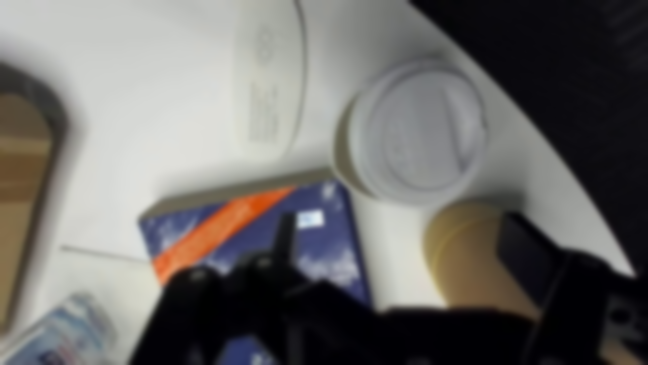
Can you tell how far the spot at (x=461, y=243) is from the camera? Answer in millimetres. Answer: ~301 millimeters
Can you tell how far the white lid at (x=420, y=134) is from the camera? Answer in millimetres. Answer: ~214 millimeters
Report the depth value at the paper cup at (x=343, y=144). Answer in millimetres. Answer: ~234 millimeters
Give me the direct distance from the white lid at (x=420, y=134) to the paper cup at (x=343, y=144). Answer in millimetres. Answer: ~48 millimeters
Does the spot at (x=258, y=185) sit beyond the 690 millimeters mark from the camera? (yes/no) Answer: no
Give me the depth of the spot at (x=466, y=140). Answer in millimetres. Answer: ~233 millimeters
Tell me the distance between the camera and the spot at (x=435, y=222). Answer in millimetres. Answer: ~356 millimeters
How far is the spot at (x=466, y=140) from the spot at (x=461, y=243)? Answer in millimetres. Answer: ~103 millimeters
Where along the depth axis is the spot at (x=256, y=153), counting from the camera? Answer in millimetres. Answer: ~348 millimeters
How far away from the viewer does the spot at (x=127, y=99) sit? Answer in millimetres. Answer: ~338 millimeters
